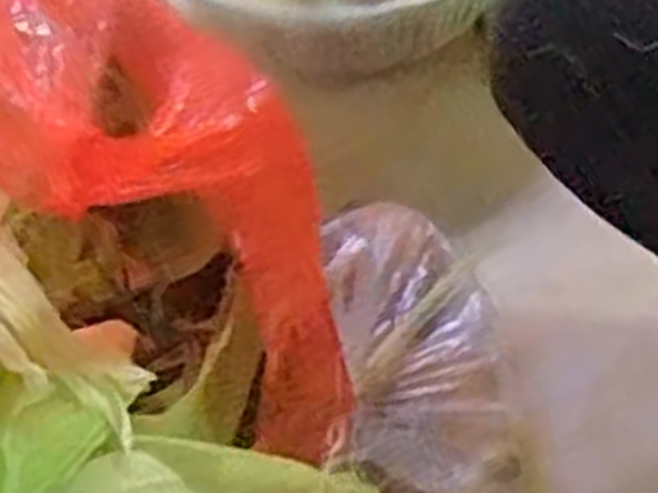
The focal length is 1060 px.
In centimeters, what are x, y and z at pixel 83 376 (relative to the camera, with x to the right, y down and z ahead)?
(-8.5, 4.4, 38.5)

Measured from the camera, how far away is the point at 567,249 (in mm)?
640

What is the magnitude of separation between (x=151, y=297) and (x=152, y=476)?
0.112m

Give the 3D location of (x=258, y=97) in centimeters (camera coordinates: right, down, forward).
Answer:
(-2.4, -5.2, 36.7)

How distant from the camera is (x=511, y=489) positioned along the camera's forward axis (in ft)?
1.630

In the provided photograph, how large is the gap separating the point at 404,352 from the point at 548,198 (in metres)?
0.185

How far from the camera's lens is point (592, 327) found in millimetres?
621

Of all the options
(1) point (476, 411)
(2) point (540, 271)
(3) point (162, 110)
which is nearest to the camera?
(3) point (162, 110)

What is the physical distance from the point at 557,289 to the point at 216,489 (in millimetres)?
315

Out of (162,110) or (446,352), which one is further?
(446,352)

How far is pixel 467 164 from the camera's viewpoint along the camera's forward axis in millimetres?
755

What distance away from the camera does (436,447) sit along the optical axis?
1.637ft

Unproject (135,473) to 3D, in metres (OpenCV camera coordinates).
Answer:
(-0.065, 0.076, 0.378)

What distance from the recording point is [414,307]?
543 millimetres

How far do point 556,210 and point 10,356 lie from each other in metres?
0.380

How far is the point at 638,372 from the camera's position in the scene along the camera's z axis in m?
0.610

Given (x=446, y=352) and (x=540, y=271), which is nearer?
(x=446, y=352)

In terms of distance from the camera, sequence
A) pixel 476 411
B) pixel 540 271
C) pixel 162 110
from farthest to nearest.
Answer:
1. pixel 540 271
2. pixel 476 411
3. pixel 162 110

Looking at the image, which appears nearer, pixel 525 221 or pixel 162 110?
pixel 162 110

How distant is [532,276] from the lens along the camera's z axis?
0.629 m

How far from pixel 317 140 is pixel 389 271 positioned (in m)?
0.191

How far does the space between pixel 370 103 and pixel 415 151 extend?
0.167 feet

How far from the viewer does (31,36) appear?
0.348m
